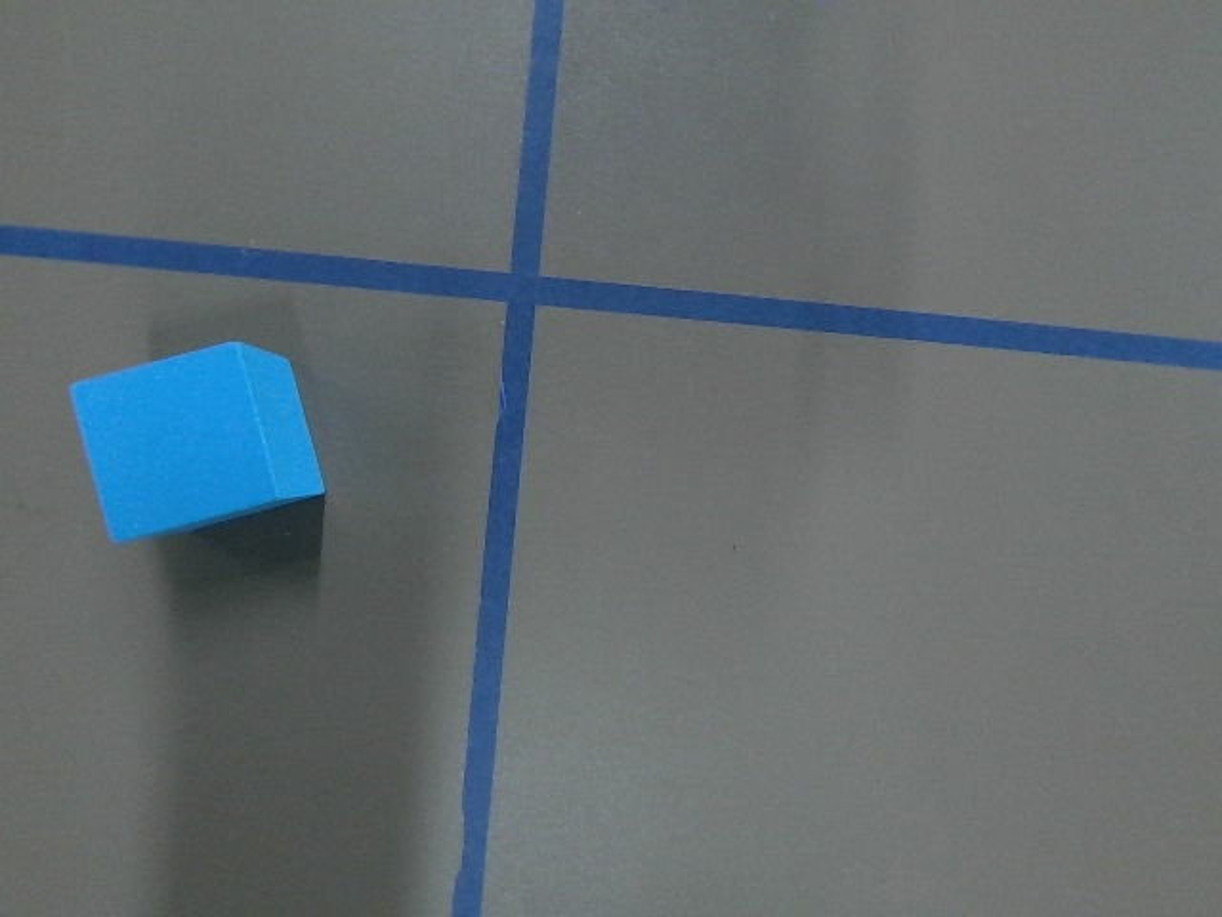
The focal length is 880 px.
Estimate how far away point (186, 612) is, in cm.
30.5
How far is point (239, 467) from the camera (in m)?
0.258
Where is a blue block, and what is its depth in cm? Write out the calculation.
Position in the image: (197, 438)
Edge pixels: (175, 358), (218, 520)
Span in pixels = √((218 − 175)² + (520 − 358)²) = 168 px
True span ≈ 4.9 cm
Depth = focal length × true span ÷ span in pixels = 880 × 4.9 ÷ 168 = 25.7 cm
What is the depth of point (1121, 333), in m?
0.323
